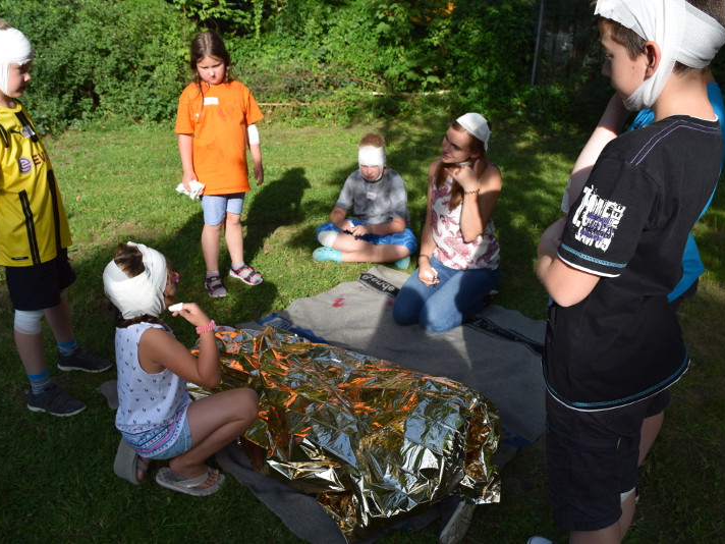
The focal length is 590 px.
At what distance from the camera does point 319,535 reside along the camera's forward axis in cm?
256

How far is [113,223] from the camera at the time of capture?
5.89 metres

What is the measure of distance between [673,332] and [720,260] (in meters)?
3.95

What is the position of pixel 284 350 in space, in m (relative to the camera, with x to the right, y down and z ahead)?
(-0.43, 0.44, 3.25)

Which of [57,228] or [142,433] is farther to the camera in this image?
[57,228]

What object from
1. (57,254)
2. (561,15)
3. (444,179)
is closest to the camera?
(57,254)

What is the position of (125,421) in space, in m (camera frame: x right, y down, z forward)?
(-1.04, 0.66, 2.54)

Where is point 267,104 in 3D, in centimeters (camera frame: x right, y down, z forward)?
(-175, -308, 1072)

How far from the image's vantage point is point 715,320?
428cm

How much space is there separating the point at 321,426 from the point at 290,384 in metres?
0.36

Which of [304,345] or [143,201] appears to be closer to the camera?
[304,345]

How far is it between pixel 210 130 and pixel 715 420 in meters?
3.71

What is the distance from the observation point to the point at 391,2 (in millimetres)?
11687

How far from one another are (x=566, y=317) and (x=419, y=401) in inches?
44.0

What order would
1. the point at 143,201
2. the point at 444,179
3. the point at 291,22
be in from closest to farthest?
the point at 444,179 < the point at 143,201 < the point at 291,22

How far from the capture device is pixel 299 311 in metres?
4.40

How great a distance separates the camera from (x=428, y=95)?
11.3 m

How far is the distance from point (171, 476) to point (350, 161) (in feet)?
19.7

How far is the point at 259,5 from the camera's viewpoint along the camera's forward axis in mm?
12347

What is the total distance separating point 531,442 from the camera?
310 cm

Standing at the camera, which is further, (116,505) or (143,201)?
(143,201)

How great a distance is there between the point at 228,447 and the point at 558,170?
6.14 meters

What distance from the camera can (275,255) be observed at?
17.4ft
